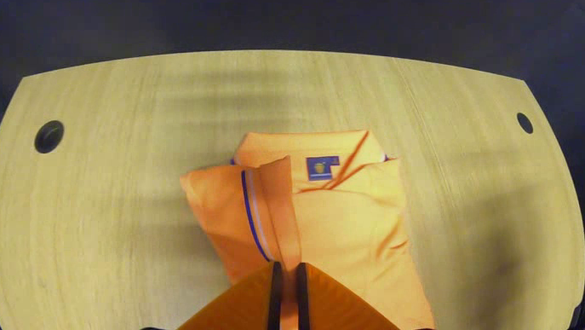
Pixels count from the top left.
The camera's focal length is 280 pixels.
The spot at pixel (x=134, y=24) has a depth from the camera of 28cm.
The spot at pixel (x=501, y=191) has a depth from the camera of 32cm.
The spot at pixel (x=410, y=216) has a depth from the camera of 30cm.
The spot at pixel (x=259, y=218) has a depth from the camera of 17cm.
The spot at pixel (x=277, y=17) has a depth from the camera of 31cm.
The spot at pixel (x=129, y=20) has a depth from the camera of 27cm.
